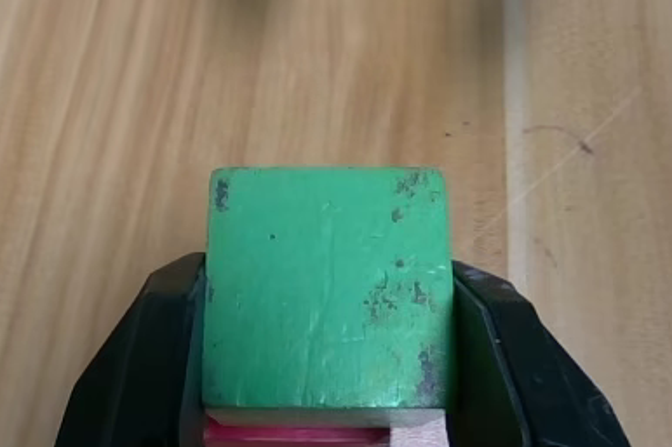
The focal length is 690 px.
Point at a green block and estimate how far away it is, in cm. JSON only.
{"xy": [331, 260], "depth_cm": 10.9}
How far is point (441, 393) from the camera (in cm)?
10.3
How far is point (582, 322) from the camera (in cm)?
19.6
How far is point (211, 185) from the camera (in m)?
0.114
